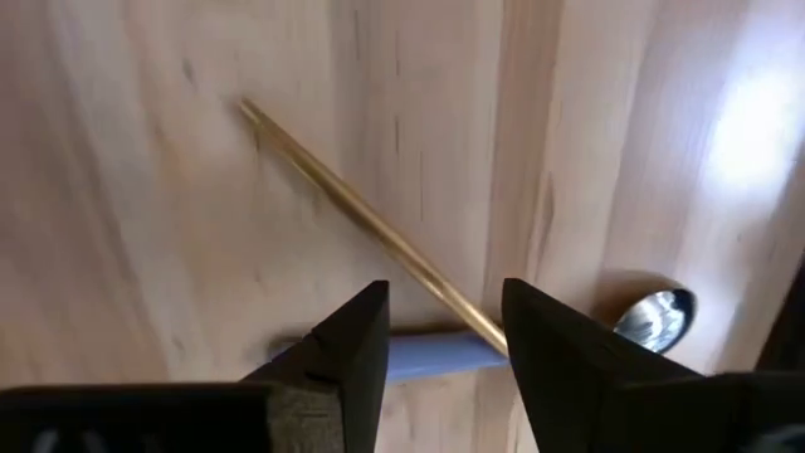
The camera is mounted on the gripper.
Say the move that gets the fingers lined up with the shiny bowl located at (657, 318).
Answer: Right: 3.6 in / down: 1.6 in.
You're looking through the wrist camera. How would you move to aim straight at the purple-blue handle located at (428, 356)?
Answer: Left: 0.2 in / down: 1.5 in.
